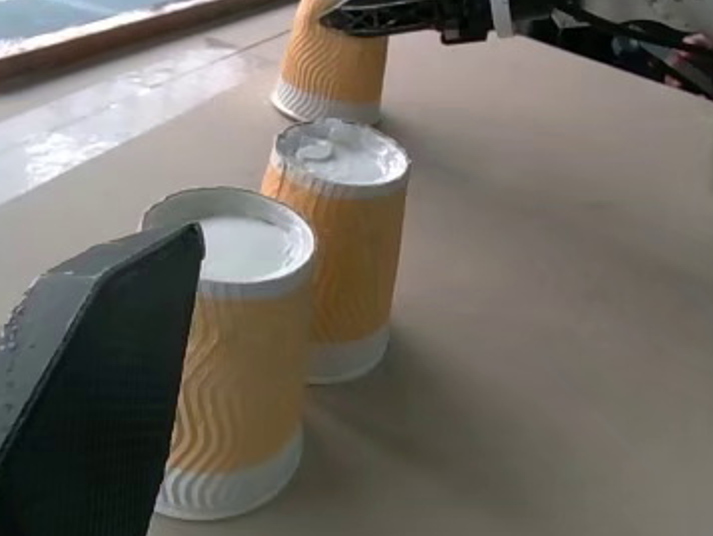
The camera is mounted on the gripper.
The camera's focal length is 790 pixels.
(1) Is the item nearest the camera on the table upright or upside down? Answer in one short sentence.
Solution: It is upside down.
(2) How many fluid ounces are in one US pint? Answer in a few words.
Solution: 16 fluid ounces
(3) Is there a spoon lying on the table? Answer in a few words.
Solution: No, there isn't.
(4) Has the spot seen at (326, 51) got more than 12 inches of space between it and the camera? Answer yes or no.
Solution: yes
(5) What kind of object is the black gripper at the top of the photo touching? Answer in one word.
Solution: Cup
(6) distance camera the point at (308, 317)
In inches, please. A rough figure will do. Just the number.
Solution: 10
